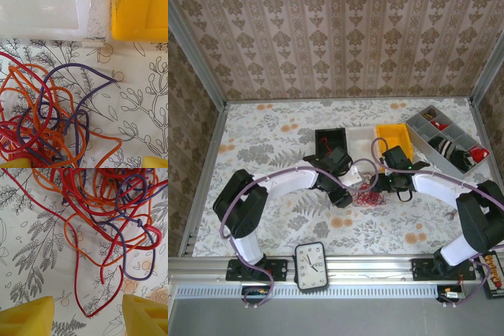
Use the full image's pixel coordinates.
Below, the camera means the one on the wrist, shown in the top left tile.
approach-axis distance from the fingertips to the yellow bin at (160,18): 0.5 in
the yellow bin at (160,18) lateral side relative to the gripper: right
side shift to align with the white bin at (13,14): 1.5 in left
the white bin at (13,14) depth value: 3.6 in
